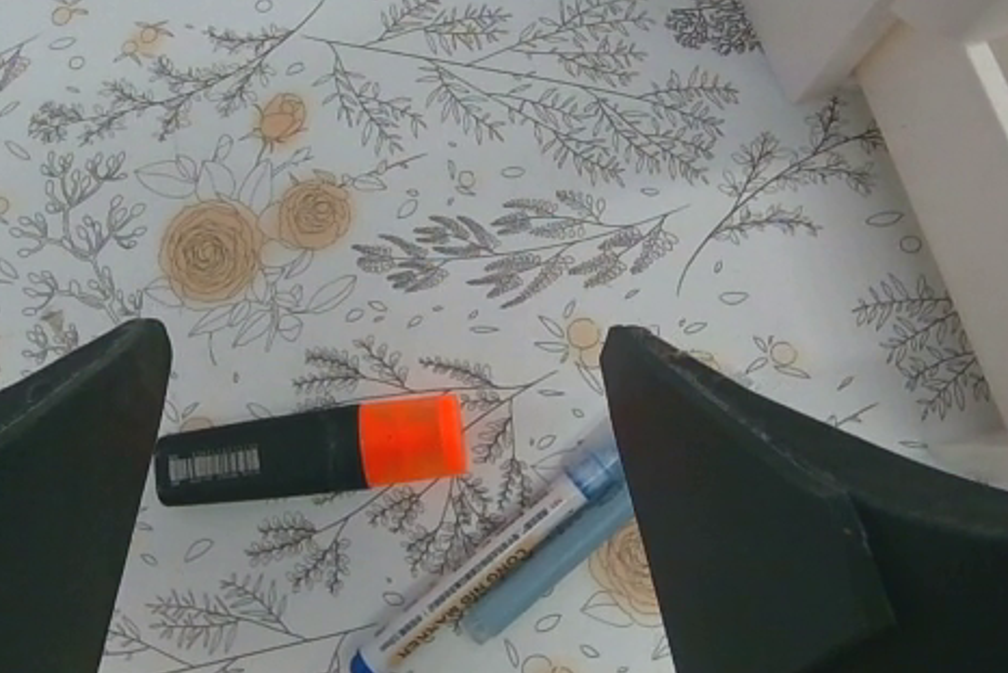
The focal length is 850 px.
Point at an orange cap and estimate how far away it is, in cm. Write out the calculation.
Position in the image: (412, 436)
Endpoints: (360, 445), (463, 432)
Size in the image = √((463 - 360)² + (445 - 432)²) = 104 px
Actual size ≈ 3.3 cm
Depth = focal length × actual size / size in the image = 850 × 3.3 / 104 = 27.0 cm
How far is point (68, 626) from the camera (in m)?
0.107
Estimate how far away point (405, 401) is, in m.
0.277
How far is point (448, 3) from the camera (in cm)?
31.8
